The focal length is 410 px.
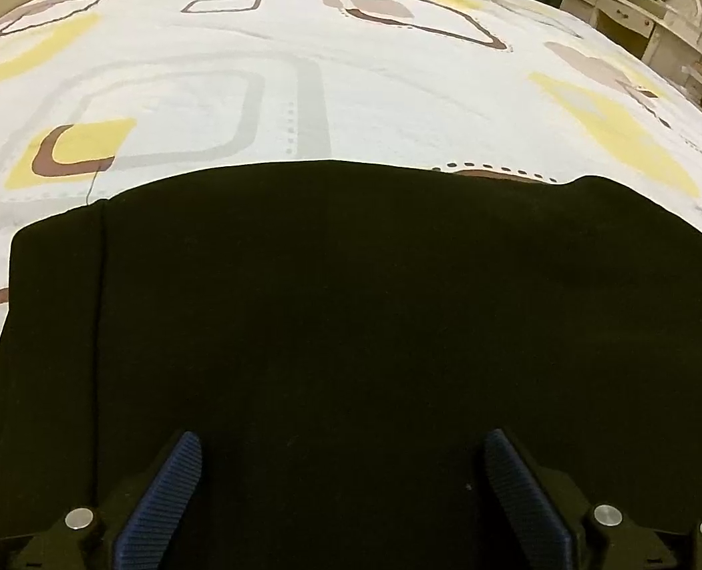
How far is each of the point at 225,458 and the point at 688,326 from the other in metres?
0.22

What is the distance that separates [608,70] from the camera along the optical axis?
0.60 metres

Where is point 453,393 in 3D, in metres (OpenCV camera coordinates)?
(0.031, 0.032, 0.119)

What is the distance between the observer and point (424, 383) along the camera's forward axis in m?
0.12

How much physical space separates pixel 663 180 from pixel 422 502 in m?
0.40

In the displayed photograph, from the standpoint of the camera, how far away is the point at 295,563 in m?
0.08

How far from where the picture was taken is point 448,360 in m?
0.13

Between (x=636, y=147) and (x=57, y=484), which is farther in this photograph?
(x=636, y=147)

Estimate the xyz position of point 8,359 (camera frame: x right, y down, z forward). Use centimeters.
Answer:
(-11.7, 2.2, 10.4)

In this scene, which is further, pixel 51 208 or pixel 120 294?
pixel 51 208

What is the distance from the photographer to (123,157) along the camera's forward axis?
20.7 centimetres

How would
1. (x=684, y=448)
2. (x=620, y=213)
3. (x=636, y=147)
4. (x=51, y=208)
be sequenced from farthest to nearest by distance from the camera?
1. (x=636, y=147)
2. (x=620, y=213)
3. (x=51, y=208)
4. (x=684, y=448)

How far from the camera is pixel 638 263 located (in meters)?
0.18

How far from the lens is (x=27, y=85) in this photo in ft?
0.93

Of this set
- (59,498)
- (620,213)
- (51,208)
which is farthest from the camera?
(620,213)

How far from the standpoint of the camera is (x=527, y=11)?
86.0cm

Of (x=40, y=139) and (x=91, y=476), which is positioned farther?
(x=40, y=139)

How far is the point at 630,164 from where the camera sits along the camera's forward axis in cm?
31.0

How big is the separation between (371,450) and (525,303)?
0.08 m

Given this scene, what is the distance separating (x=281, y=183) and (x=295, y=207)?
0.58 inches

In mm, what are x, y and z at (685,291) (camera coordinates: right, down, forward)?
(193, -2, 180)

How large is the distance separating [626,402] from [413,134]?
19.9 cm

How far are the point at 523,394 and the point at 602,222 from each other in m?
0.13
